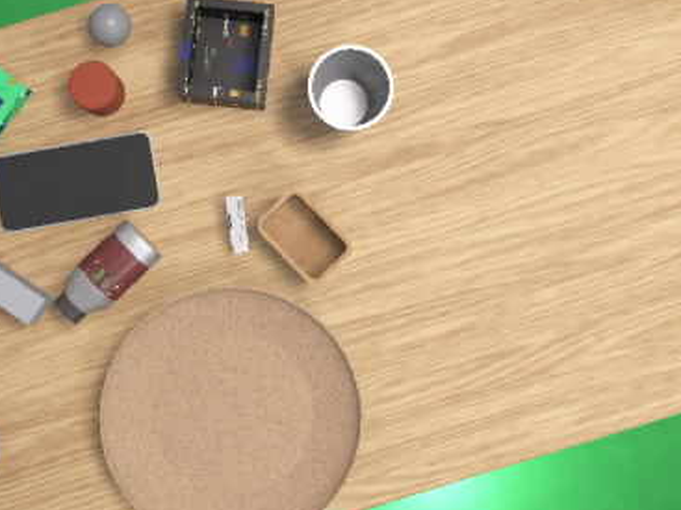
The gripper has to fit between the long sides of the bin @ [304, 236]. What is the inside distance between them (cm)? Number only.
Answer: 4
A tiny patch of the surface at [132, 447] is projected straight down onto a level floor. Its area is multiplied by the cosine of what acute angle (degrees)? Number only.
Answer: 24
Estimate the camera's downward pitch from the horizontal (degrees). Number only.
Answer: 87
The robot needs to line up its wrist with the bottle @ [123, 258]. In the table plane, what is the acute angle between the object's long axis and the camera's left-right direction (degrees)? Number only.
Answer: 44
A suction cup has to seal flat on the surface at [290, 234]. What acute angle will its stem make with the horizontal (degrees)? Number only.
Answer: 90
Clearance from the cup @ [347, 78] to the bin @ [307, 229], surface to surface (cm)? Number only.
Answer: 6
